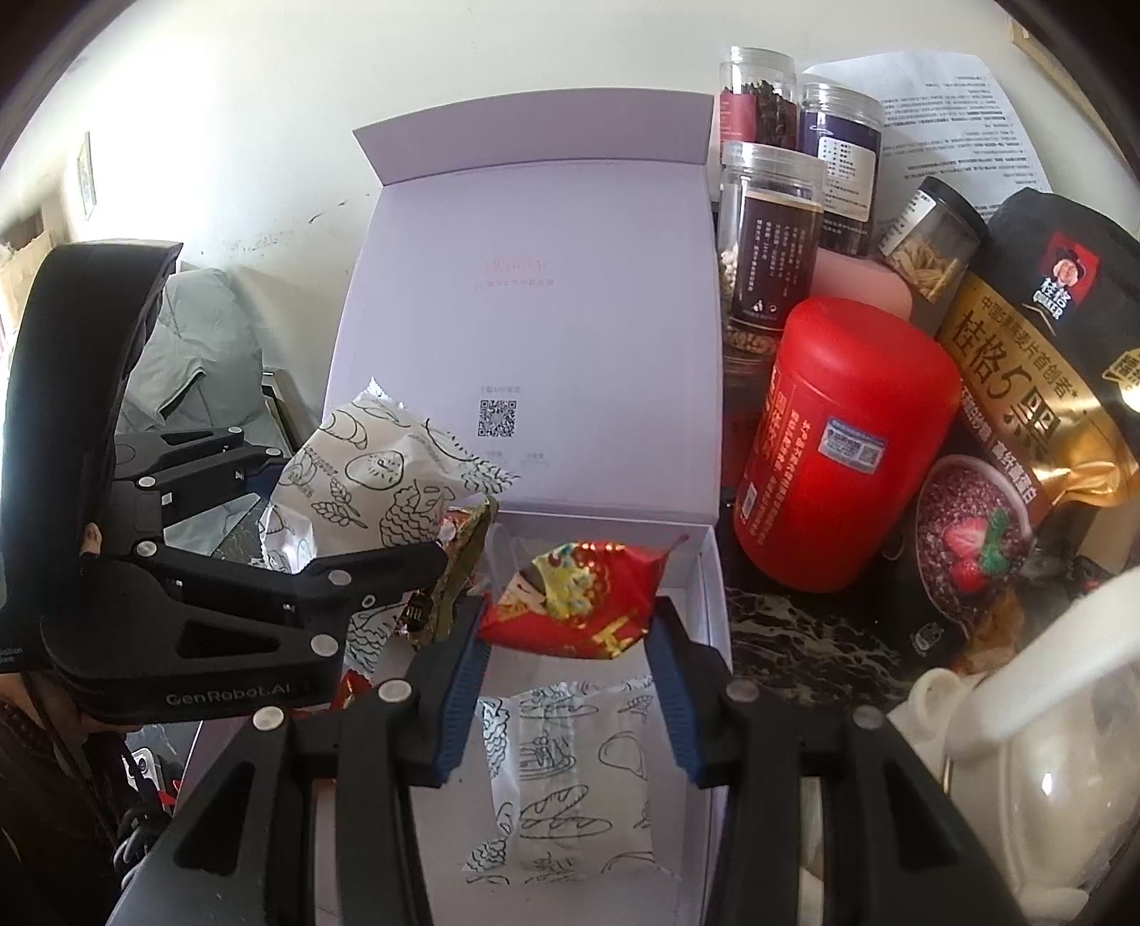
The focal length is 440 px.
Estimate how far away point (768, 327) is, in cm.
20.7
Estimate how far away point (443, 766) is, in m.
0.061
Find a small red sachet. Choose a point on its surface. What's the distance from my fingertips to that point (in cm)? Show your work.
Where the fingertips would meet: at (569, 613), depth ≈ 12.9 cm
Small red sachet: at (583, 599), depth ≈ 10.8 cm
Forward = object depth - fingertip depth = 10.8 - 12.9 = -2.1 cm
Right of the fingertips ≈ 0.3 cm
Down from the fingertips ≈ -1.0 cm
Distance = √(forward² + right² + down²) = √((-2.1)² + 0.3² + (-1.0)²) = 2.3 cm
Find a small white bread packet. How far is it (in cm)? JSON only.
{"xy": [568, 770], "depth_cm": 13.2}
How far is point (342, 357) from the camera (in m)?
0.230
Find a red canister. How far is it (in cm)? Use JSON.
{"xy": [864, 393], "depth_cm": 14.7}
